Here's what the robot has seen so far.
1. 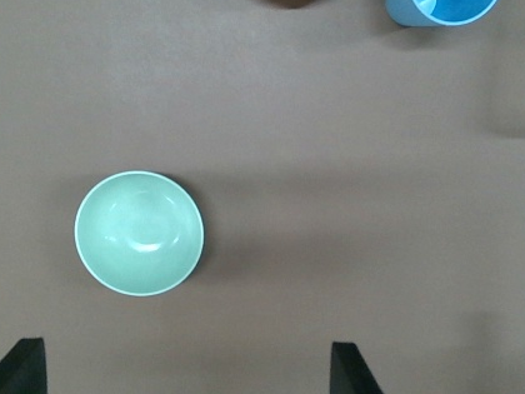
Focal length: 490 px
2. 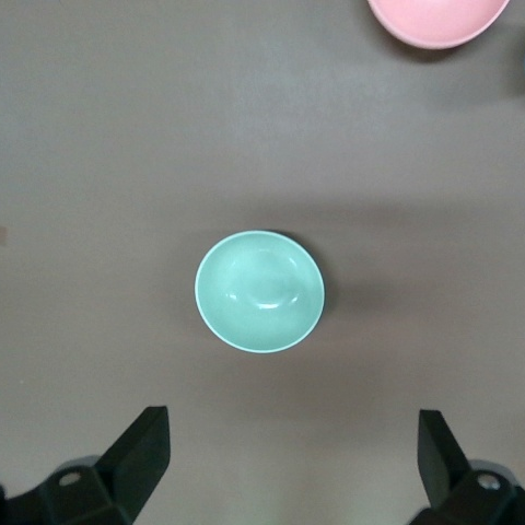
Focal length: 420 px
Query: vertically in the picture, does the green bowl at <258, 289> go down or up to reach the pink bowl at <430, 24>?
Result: up
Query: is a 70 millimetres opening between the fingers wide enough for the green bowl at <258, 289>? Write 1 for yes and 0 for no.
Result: 0
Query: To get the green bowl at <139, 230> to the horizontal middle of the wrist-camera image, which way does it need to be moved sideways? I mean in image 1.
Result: right
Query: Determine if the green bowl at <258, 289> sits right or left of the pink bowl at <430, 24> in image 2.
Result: left
